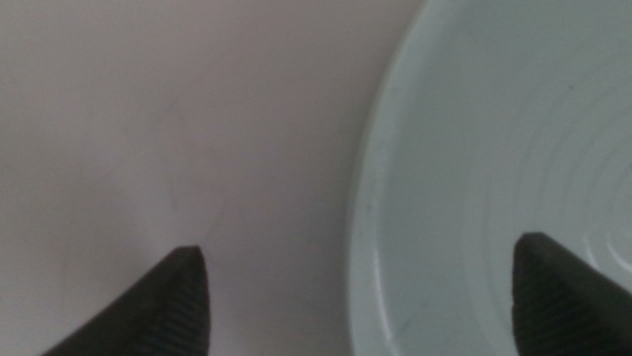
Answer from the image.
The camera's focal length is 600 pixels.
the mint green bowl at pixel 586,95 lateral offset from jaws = right by 6 cm
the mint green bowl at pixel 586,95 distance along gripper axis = 5 cm
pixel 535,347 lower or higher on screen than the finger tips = lower
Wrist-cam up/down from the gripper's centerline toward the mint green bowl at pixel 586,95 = up
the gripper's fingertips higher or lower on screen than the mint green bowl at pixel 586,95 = lower
